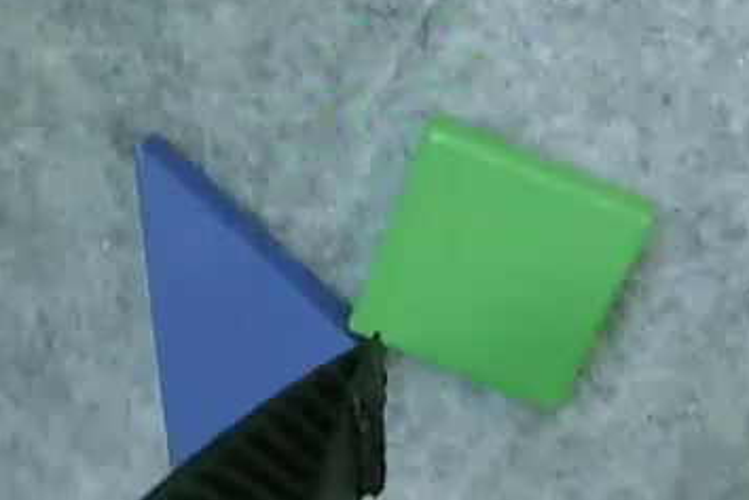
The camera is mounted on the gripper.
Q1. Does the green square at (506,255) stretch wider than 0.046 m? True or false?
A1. false

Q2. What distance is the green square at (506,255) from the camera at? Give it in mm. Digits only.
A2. 140

